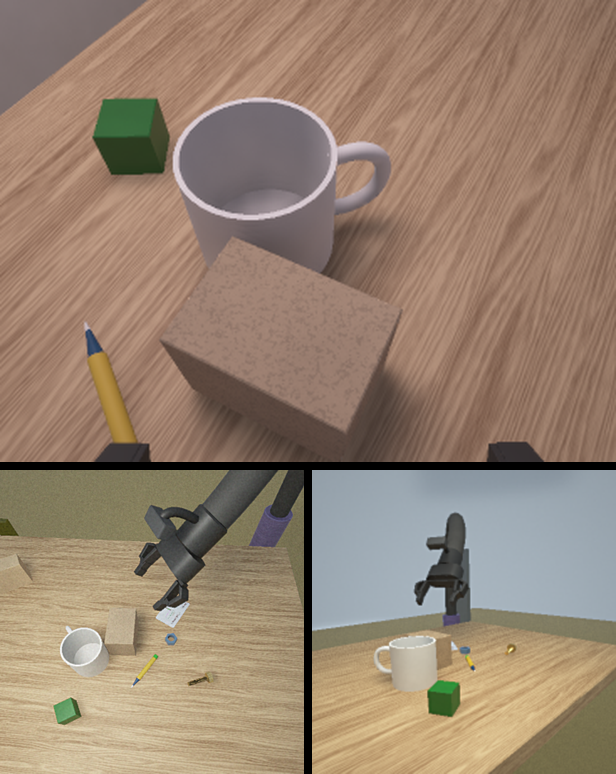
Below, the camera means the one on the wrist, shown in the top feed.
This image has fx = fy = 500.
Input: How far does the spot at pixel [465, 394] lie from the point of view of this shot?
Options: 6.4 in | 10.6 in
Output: 10.6 in
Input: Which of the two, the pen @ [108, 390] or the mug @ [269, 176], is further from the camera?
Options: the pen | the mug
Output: the mug
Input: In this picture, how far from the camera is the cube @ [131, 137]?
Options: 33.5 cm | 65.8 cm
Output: 33.5 cm
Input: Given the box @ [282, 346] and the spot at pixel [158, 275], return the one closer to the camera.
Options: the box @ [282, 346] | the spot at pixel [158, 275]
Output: the box @ [282, 346]
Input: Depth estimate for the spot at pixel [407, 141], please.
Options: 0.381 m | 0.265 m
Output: 0.381 m
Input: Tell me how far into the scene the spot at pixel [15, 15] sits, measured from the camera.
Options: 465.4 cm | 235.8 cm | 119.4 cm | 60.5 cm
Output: 60.5 cm
